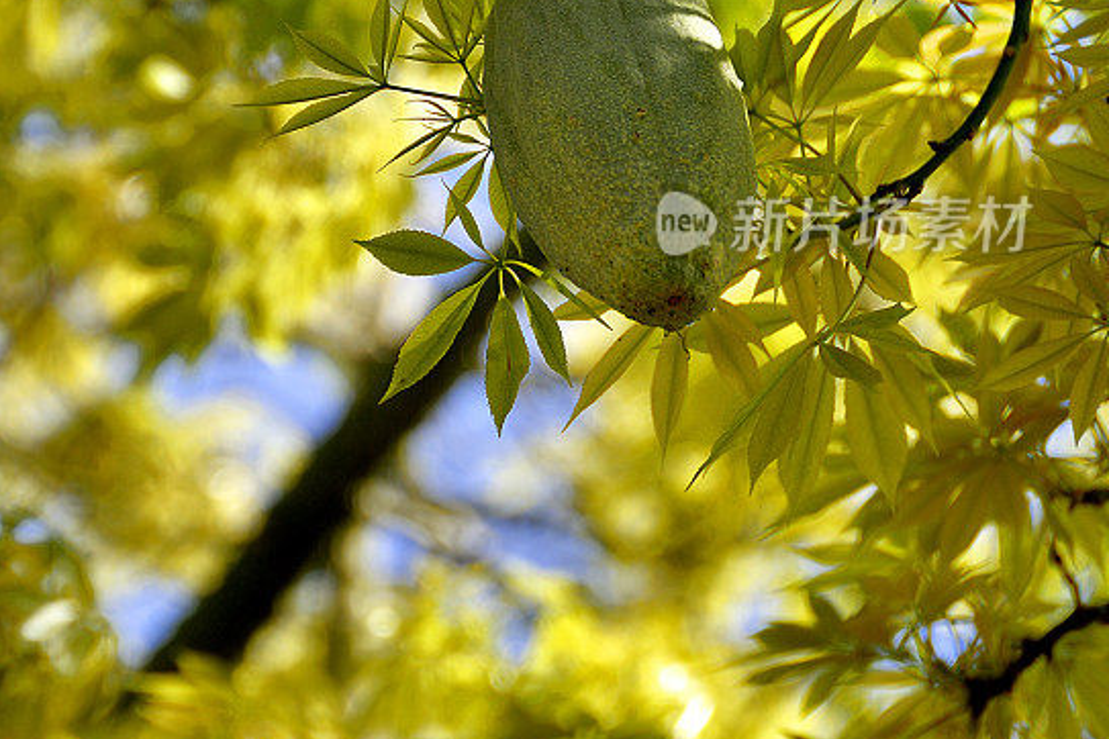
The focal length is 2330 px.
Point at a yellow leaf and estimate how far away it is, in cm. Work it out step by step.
Position in the image: (1032, 362)
Endpoints: (983, 384), (1087, 333)
Size in pixels = √((1087 - 983)² + (384 - 333)²) = 116 px
Real size ≈ 5.7 cm
Depth = focal length × real size / size in pixels = 2330 × 5.7 / 116 = 114.5 cm
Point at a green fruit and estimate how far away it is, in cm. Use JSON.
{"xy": [619, 119], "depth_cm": 92.2}
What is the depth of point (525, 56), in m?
0.947
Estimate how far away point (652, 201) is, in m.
0.916
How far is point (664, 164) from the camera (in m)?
0.920
